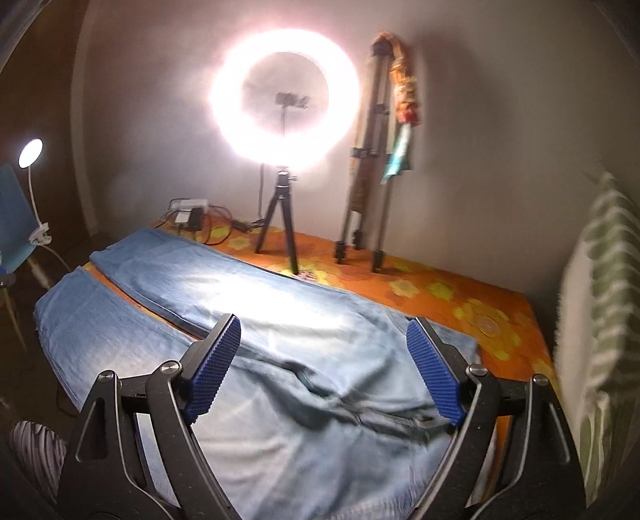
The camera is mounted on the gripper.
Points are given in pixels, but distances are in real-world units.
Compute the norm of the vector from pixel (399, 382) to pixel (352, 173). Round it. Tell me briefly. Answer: distance from pixel (399, 382) to pixel (352, 173) is roughly 0.40m
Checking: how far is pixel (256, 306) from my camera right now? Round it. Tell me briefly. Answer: In camera coordinates, pixel (256, 306) has a depth of 0.42m.
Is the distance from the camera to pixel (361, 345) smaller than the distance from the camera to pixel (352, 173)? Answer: Yes
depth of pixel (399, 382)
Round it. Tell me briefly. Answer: Measured from the camera, pixel (399, 382) is 0.30m away.
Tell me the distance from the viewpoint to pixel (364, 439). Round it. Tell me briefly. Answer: The depth of pixel (364, 439) is 0.22m.
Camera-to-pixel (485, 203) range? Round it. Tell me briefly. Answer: Along the camera's viewing axis, pixel (485, 203) is 0.48m out.
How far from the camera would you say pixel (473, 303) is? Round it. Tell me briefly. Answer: The range from the camera to pixel (473, 303) is 0.47m.
